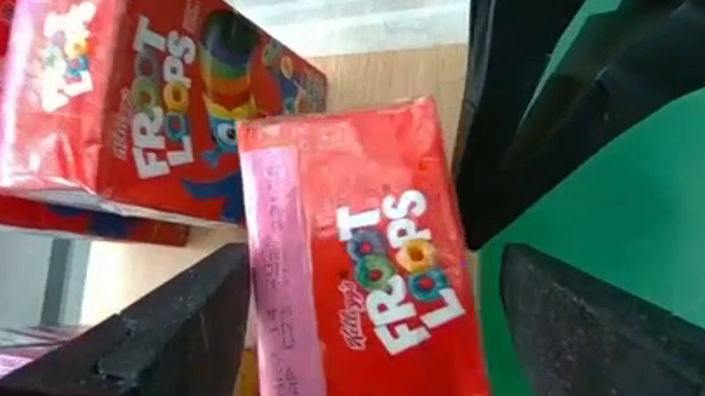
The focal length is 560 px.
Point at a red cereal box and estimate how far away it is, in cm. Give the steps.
Pixel: (374, 372)
Edges: (258, 308), (471, 280)
Size in the image = sqrt((471 - 258)**2 + (308 - 280)**2) = 215 px
Physical size ~ 4.0 cm
Distance from the camera = focal length * physical size / size in the image = 560 * 4.0 / 215 = 10.4 cm
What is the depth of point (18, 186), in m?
0.150
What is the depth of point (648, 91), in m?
0.119
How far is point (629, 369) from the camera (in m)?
0.068
